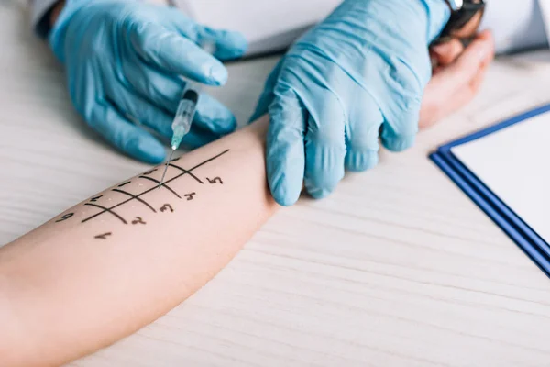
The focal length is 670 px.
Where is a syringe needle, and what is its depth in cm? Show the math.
Position in the image: (166, 168)
Edges: (158, 187), (173, 149)
Span in pixels = √((173 − 158)² + (187 − 149)²) = 41 px
Actual span ≈ 2.3 cm
Distance = focal length × actual span ÷ span in pixels = 670 × 2.3 ÷ 41 = 37.6 cm
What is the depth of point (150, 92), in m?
0.415
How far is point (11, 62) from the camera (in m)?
0.479
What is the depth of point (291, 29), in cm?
49.5
